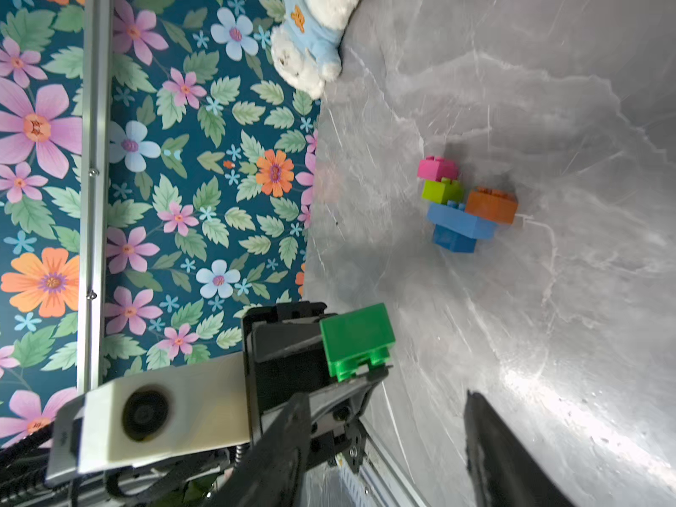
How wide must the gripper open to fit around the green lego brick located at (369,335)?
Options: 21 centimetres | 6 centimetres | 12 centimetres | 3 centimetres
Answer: 3 centimetres
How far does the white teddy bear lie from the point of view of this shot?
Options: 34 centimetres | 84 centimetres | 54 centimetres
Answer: 54 centimetres
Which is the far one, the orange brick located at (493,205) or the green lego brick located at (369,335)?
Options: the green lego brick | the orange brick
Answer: the orange brick
